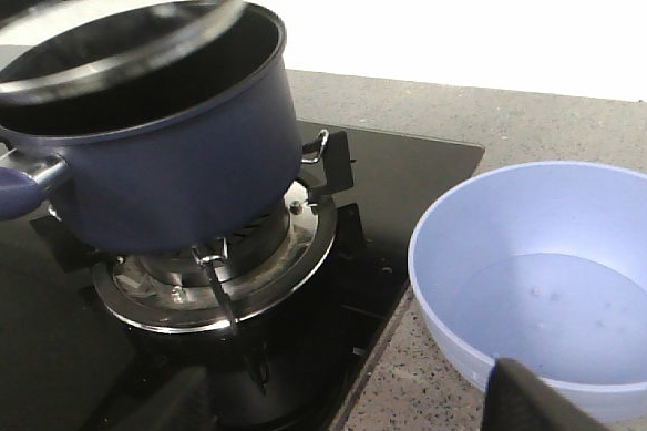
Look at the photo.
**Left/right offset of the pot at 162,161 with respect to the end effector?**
9.0 centimeters to the left

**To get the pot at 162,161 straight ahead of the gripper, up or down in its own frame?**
up

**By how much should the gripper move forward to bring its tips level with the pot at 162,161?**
about 16.6 centimeters

